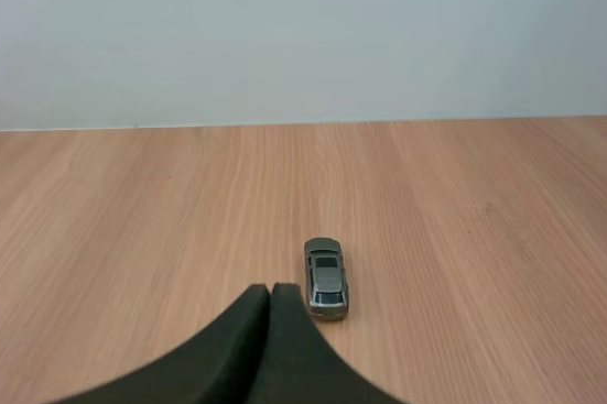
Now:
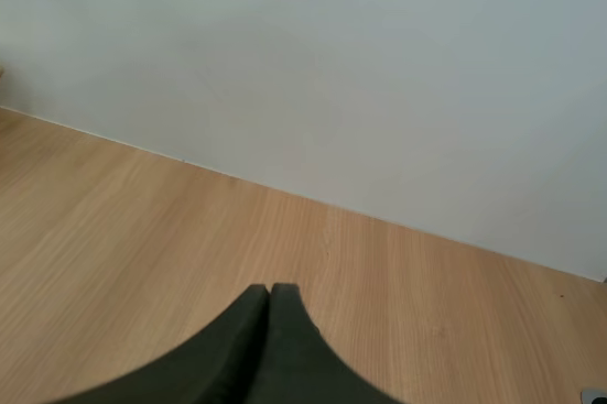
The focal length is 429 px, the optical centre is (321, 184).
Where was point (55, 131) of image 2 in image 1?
out of view
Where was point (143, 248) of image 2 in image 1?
[103, 221]
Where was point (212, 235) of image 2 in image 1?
[184, 186]
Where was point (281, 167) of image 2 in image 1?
[246, 96]
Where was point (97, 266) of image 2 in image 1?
[48, 254]
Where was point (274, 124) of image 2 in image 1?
[220, 45]
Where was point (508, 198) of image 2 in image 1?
[515, 44]
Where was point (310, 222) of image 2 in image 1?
[297, 145]
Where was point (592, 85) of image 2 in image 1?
out of view
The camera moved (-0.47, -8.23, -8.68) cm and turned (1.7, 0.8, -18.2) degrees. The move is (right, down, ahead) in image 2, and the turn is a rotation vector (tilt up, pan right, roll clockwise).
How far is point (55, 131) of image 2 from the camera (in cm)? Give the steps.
Same point in image 1: out of view, so can't triangulate
Estimated depth: about 55.0 cm
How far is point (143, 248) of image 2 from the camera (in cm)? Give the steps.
Same point in image 1: (103, 221)
Lens distortion: small
With the camera's turn undone = (103, 221) rotated by (-1.7, -0.8, 18.2) degrees = (93, 162)
Parallax in y = 162 - 248 = -86 px
Pixels from centre = 162 - 184 = -22 px
Depth = (focal length * move down - pixels from centre * move ahead) / parallax = (429 * (-8.23) - (-22) * (-8.68)) / (-86) = (-3530.67 - 190.96) / (-86) = -3721.63 / (-86) = 43.3 cm
